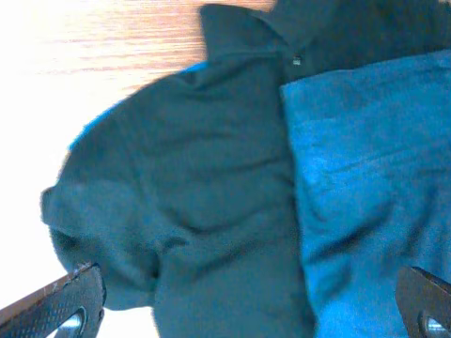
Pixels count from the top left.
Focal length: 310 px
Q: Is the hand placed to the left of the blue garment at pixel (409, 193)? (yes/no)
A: yes
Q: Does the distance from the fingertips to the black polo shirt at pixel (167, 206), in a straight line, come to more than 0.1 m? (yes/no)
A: yes
